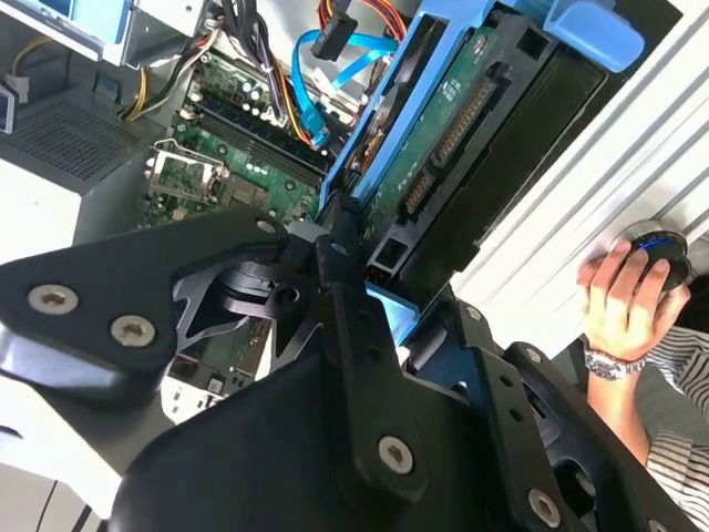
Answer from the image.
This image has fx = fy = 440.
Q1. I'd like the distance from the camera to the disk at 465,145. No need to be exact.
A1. Approximately 11 cm.

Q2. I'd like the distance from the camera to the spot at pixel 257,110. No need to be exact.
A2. Approximately 40 cm.

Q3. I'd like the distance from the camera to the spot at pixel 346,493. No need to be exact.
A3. Approximately 6 cm.

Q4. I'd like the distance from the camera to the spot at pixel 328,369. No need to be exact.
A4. Approximately 8 cm.

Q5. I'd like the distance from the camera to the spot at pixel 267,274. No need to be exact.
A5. Approximately 11 cm.

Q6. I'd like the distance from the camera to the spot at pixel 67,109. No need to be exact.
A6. Approximately 38 cm.

